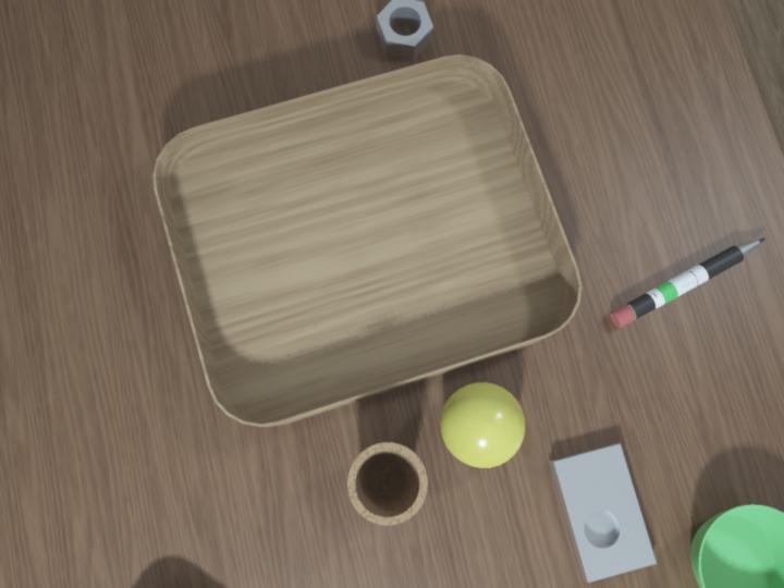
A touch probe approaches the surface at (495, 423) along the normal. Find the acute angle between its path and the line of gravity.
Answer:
Roughly 9 degrees
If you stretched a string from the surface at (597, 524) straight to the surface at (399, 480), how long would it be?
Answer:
Roughly 0.142 meters
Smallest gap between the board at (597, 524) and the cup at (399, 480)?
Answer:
Roughly 0.098 meters
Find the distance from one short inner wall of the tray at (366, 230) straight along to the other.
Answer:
Roughly 0.261 meters
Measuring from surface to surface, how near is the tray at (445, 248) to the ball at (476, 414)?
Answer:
Roughly 0.014 meters
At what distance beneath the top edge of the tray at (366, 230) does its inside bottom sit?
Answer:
Roughly 0.037 meters
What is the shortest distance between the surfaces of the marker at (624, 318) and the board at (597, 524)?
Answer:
Roughly 0.083 meters
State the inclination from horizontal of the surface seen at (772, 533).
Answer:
Roughly 70 degrees
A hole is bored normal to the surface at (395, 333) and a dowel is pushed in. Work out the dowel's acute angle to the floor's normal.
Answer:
Roughly 0 degrees
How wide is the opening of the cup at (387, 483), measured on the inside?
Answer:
Roughly 0.039 meters
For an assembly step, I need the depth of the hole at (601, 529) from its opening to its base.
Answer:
Roughly 0.008 meters
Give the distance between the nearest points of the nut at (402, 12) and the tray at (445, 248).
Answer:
Roughly 0.024 meters
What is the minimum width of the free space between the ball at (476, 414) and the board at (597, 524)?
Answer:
Roughly 0.032 meters
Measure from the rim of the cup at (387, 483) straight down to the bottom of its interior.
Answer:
Roughly 0.063 meters
